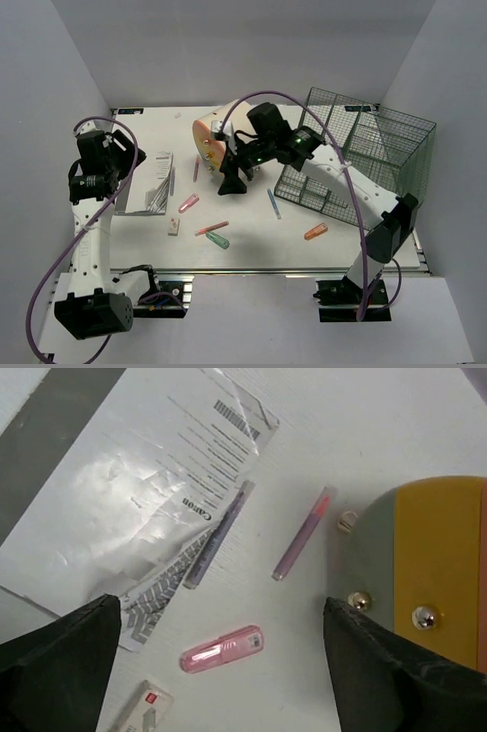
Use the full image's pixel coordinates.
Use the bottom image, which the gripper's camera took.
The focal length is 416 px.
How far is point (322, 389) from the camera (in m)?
0.449
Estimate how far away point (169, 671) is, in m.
0.391
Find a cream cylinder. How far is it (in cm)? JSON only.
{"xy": [476, 565], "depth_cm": 31.6}
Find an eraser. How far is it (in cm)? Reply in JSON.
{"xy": [139, 713], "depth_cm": 37.0}
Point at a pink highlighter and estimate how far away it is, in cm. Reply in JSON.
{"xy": [220, 650], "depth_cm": 41.1}
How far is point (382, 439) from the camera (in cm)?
49.3
